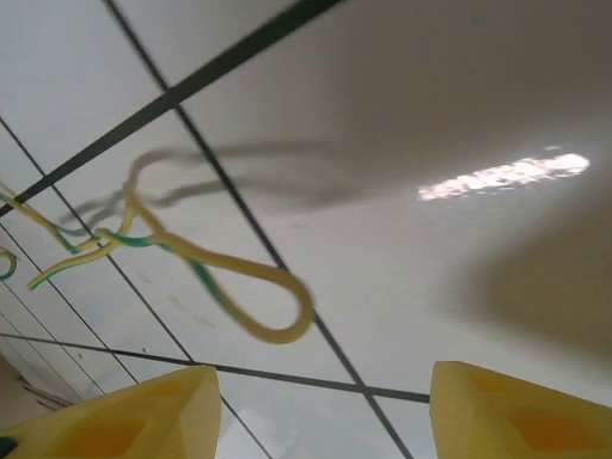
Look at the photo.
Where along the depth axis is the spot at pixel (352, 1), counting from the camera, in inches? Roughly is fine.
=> Roughly 3in.
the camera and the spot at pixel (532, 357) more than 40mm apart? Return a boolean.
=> true
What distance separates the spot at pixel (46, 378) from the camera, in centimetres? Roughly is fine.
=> Roughly 51cm from the viewpoint.
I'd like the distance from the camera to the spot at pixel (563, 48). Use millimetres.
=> Around 61mm.
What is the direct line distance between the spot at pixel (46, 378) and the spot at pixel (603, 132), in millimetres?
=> Best guess: 576mm.
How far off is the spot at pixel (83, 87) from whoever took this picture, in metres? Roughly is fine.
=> Close to 0.13m.
